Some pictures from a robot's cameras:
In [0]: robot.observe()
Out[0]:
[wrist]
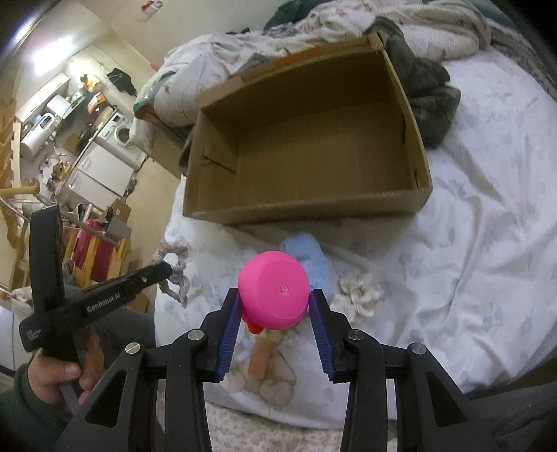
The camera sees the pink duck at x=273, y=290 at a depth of one hundred seven millimetres.
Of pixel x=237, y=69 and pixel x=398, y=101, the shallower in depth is pixel x=398, y=101.
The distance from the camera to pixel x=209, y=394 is two hundred forty-three millimetres.
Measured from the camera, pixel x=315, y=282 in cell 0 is one hundred ninety-nine millimetres away.
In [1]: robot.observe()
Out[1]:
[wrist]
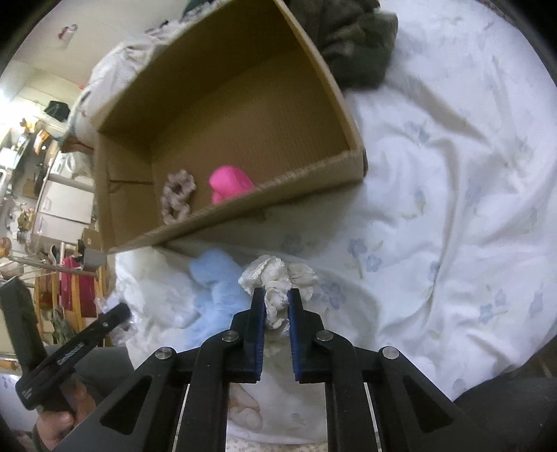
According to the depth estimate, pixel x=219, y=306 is one hundred fifty-three millimetres from the camera.
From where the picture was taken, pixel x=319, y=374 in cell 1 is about sixty-four millimetres away.
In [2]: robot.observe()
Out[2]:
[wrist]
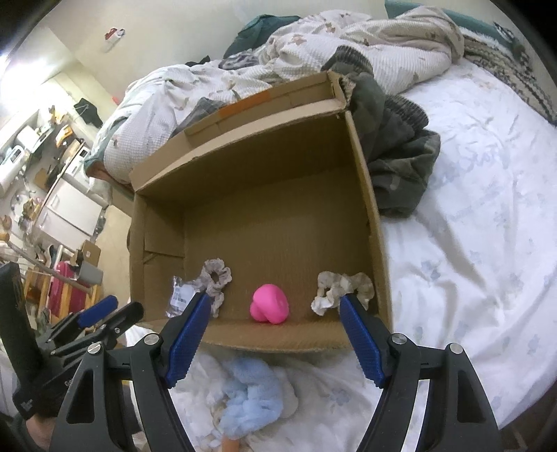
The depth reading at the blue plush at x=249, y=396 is one hundred seventy millimetres.
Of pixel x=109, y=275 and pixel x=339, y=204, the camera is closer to pixel x=339, y=204.
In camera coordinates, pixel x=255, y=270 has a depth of two hundred sixty-eight millimetres.
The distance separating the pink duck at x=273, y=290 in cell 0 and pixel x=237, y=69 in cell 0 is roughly five hundred thirty-six millimetres.
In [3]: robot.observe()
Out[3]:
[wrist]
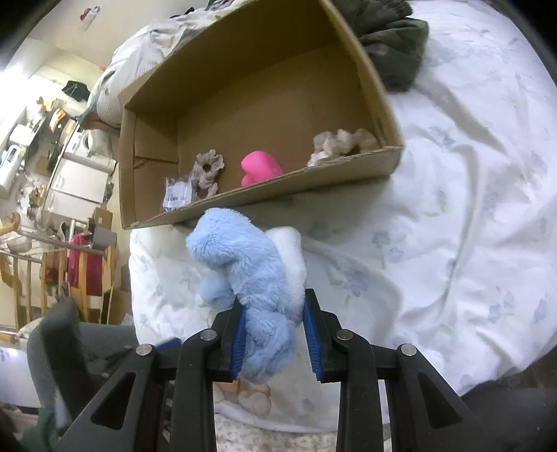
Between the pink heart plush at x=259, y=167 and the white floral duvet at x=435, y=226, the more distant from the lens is the pink heart plush.
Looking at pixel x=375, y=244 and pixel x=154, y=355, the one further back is pixel x=375, y=244.
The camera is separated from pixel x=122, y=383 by forty-six millimetres.
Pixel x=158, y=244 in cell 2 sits two hundred seventy-nine millimetres from the camera.
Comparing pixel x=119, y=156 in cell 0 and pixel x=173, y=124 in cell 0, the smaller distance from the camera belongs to pixel x=173, y=124 in cell 0.
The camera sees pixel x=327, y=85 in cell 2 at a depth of two hundred sixty-one millimetres.
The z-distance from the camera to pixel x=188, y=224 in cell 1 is one hundred fifty-one millimetres.
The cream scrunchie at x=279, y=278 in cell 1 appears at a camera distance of one hundred thirty-one millimetres.
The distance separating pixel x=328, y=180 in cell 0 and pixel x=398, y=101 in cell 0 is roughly one hundred forty-two millimetres.
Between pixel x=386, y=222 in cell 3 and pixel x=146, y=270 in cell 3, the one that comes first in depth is pixel x=386, y=222 in cell 3.
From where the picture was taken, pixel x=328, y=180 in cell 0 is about two hundred seventy-four millimetres away.
